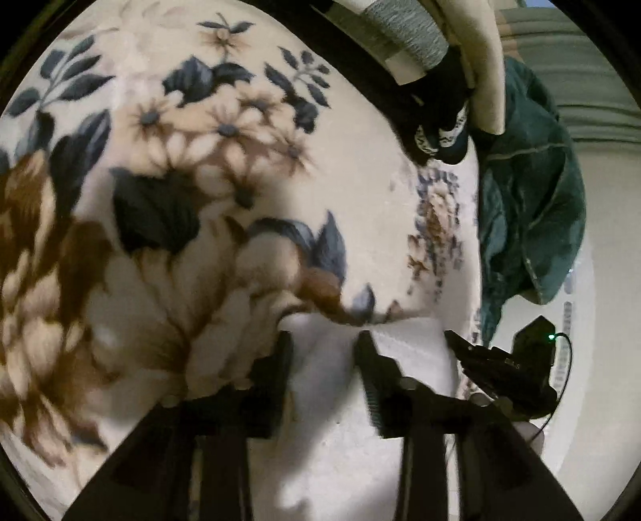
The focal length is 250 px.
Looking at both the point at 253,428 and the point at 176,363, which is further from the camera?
the point at 176,363

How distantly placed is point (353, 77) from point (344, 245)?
164 mm

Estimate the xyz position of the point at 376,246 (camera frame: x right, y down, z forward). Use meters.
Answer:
(0.046, -0.022, 0.207)

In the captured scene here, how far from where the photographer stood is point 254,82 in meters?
0.116

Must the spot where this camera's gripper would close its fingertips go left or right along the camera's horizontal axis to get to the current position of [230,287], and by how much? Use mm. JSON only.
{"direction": "left", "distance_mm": 47}

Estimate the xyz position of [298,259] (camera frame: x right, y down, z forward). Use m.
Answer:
(-0.015, -0.008, 0.149)

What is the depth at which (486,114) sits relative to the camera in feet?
0.572

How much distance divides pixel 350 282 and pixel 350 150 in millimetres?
106

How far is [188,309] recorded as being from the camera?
0.105 metres

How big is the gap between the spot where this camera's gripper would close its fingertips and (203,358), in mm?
65

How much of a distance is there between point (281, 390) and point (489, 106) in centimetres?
28.9

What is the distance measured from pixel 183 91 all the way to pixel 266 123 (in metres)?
0.055

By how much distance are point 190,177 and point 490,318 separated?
707 millimetres

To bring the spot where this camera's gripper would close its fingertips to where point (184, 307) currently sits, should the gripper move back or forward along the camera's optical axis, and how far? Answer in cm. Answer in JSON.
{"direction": "back", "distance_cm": 2.7}

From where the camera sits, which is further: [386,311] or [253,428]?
[386,311]

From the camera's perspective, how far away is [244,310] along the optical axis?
12.7cm

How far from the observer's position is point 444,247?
31.9 centimetres

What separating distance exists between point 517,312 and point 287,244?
0.941 metres

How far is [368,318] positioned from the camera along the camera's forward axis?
0.201m

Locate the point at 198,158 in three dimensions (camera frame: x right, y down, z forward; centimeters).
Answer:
(-6.2, -5.6, 10.1)

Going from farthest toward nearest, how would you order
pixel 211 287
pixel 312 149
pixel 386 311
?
pixel 386 311 > pixel 312 149 > pixel 211 287

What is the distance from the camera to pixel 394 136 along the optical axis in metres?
0.228

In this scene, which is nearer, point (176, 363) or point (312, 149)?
point (176, 363)

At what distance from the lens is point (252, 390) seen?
0.073 metres

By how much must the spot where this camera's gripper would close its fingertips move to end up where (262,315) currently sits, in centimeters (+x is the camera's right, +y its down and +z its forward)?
(-3.4, -1.0, 0.4)

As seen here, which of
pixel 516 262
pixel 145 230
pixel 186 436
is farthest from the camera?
pixel 516 262

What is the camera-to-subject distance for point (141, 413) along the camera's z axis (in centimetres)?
8.3
